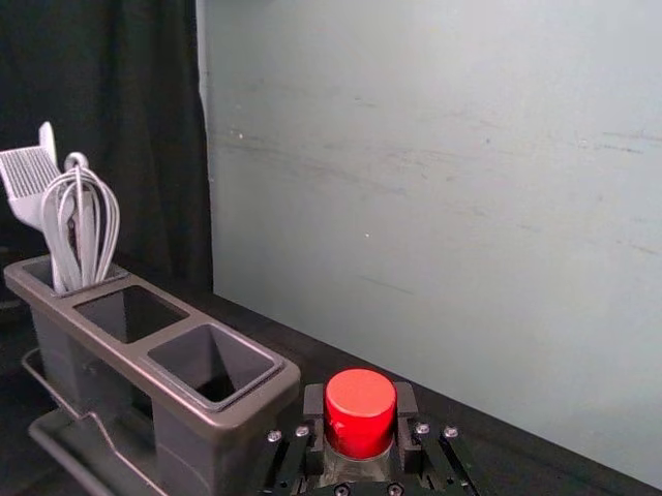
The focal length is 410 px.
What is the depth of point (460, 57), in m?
0.621
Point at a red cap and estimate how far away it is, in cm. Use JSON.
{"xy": [360, 412], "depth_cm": 13.8}
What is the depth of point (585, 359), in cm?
65.7
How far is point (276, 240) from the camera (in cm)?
91.4
